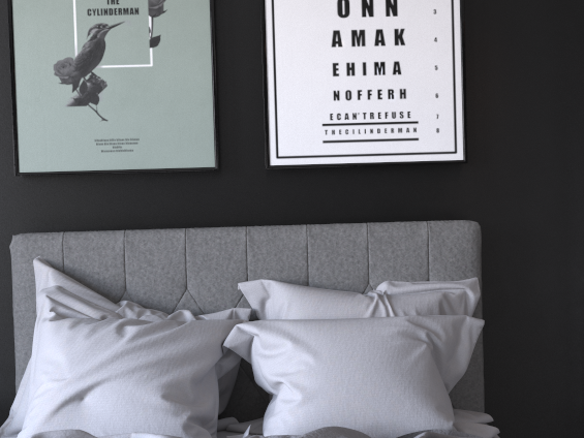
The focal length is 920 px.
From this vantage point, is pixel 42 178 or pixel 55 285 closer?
pixel 55 285

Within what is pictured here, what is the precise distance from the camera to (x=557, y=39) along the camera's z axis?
11.9 ft

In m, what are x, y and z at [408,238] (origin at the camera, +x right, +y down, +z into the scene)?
(0.44, 0.07, 3.48)

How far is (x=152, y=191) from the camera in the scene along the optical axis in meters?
3.62

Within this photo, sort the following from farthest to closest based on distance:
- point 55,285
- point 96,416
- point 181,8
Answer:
point 181,8 → point 55,285 → point 96,416

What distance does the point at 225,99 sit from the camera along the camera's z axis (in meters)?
3.61

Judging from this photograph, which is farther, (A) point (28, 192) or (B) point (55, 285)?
(A) point (28, 192)

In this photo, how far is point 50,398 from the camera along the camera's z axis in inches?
113

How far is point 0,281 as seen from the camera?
3.62 meters

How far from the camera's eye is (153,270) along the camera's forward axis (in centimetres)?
345

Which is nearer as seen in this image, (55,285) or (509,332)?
(55,285)

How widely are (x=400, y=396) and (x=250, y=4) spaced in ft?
5.45

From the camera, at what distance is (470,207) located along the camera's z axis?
3.64m

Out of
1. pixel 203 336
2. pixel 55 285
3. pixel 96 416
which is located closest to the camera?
pixel 96 416

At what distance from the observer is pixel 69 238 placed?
3.47 meters

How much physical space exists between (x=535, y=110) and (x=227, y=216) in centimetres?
129

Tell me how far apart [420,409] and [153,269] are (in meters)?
1.17

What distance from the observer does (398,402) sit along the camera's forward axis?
2.84m

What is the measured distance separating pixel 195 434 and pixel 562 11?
217 centimetres

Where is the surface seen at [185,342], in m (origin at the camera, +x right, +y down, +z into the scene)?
(-0.35, 0.41, 3.05)

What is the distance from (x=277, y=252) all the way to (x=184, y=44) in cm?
88

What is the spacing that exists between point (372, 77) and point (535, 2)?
72cm

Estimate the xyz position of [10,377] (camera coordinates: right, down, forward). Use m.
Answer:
(-1.11, 0.63, 3.63)
